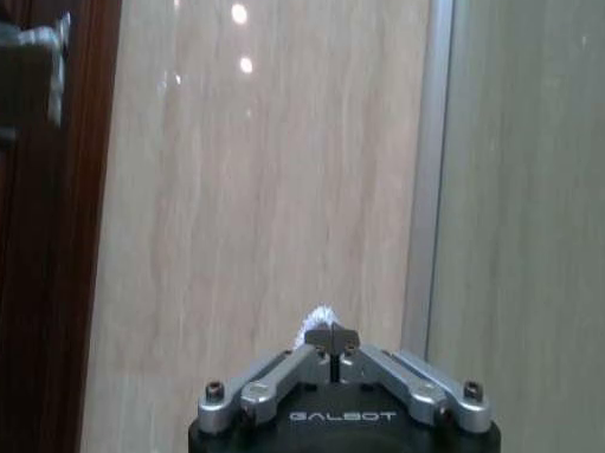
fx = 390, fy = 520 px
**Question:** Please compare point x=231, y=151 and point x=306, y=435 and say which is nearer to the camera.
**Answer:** point x=306, y=435

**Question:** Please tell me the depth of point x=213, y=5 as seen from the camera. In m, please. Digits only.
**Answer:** 0.62

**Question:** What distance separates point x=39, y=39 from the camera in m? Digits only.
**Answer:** 0.67

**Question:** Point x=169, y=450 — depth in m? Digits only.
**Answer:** 0.61

